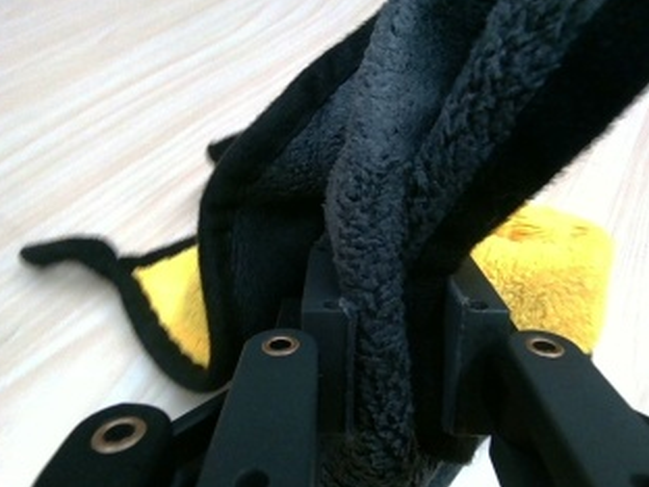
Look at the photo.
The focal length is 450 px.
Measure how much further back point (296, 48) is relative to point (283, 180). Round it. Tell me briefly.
20 cm.
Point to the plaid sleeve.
I don't see a plaid sleeve.
